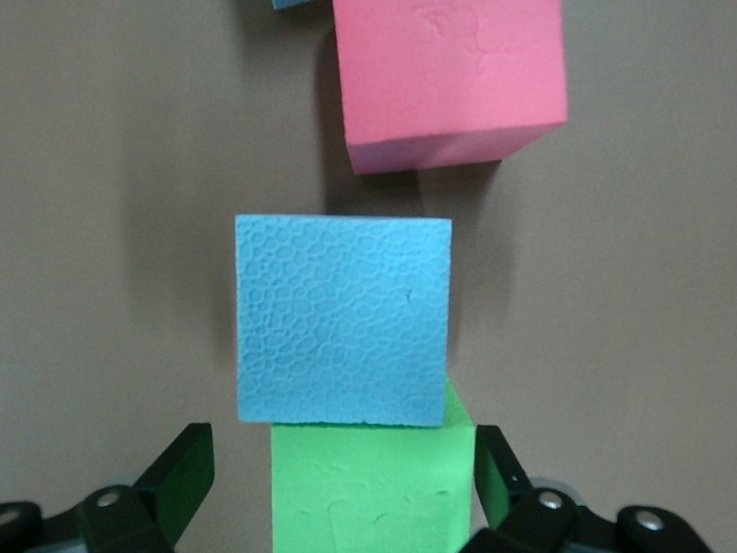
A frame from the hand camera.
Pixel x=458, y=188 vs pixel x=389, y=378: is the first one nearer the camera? no
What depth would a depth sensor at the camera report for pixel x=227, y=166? roughly 17.7 centimeters
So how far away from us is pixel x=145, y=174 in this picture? roughly 17.8 centimeters
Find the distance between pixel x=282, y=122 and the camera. roughly 17.5 centimeters
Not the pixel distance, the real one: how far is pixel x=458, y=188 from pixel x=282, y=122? roughly 7.4 centimeters
